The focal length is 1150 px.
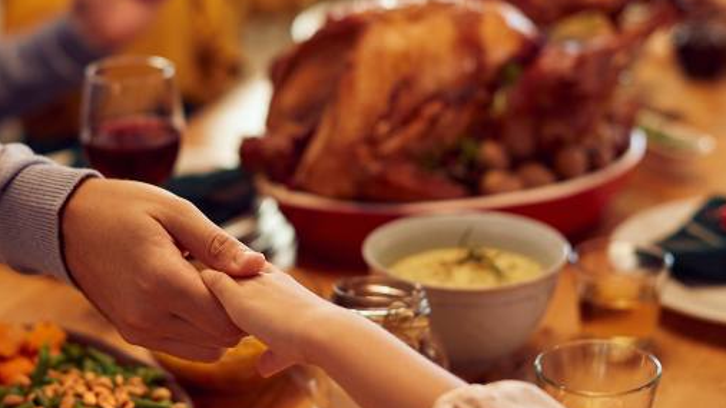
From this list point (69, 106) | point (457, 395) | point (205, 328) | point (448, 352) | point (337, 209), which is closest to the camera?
point (457, 395)

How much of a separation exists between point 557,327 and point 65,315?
55 cm

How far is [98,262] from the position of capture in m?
0.96

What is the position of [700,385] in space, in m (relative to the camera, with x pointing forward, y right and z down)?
(1.13, 0.33, 0.18)

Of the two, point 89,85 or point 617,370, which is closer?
point 617,370

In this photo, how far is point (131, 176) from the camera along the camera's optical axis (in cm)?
130

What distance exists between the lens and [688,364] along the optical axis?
117 cm

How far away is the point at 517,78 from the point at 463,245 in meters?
0.30

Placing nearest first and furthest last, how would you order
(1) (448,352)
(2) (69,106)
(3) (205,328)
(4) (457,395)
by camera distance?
(4) (457,395) < (3) (205,328) < (1) (448,352) < (2) (69,106)

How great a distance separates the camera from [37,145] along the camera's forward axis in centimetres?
243

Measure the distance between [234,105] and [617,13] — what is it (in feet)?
2.22

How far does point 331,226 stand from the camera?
1.37m

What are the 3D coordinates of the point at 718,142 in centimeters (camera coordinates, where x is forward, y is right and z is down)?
(177, 55, -9)

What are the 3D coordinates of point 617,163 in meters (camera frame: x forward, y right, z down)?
(1.47, 0.32, -0.05)

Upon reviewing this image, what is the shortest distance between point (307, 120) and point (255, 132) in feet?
1.45

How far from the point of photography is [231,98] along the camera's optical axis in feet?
6.78

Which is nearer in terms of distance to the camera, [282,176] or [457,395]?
[457,395]

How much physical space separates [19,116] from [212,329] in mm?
1625

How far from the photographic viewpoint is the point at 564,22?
79.9 inches

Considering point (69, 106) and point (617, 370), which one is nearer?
point (617, 370)

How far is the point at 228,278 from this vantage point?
2.91 feet

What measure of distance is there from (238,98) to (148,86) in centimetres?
75

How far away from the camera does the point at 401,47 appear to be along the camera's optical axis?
1.41 m
